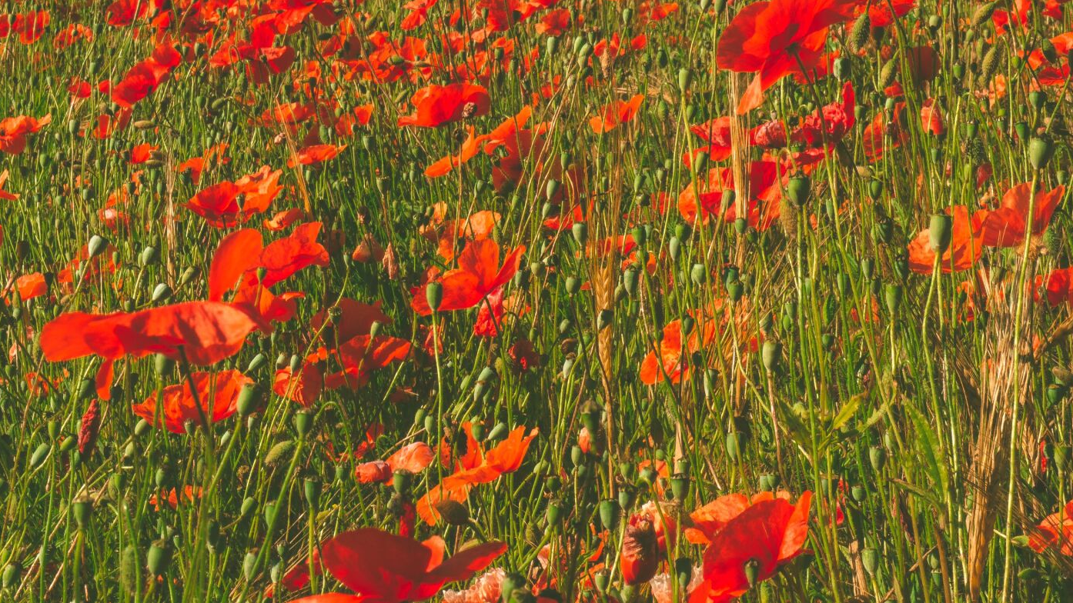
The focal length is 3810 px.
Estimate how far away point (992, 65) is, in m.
1.97
